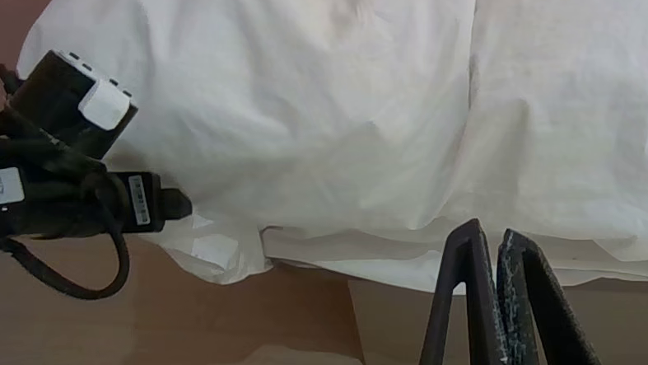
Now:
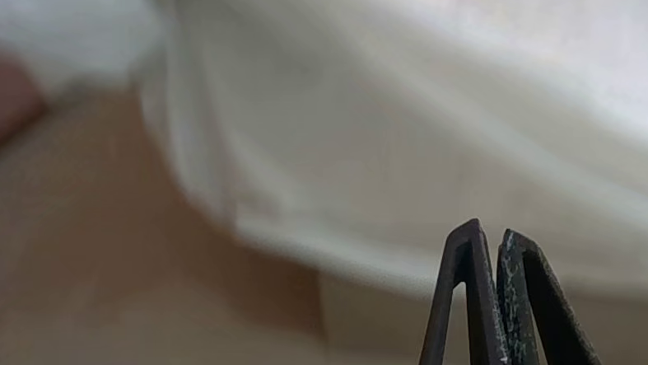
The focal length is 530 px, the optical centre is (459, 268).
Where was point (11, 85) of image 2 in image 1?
hidden
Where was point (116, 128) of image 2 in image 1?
hidden
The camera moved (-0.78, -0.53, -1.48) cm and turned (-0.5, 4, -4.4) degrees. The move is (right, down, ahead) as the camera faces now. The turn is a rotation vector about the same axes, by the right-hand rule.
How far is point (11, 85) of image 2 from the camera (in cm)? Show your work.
Same point in image 1: hidden, so can't triangulate
Depth by eye ≈ 122.7 cm
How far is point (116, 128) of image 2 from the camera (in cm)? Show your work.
Same point in image 1: hidden, so can't triangulate
Depth by eye ≈ 129.3 cm
